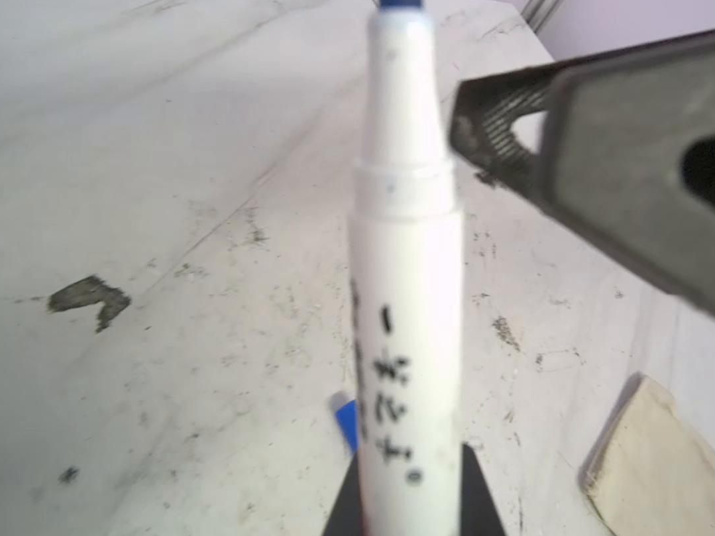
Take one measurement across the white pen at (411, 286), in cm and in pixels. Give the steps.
Real size: about 1.4 cm
Edge pixels: (352, 286), (462, 286)
Apparent size = 462 - 352 = 110 px
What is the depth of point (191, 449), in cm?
20.7
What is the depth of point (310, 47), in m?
0.39
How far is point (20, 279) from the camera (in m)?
0.21
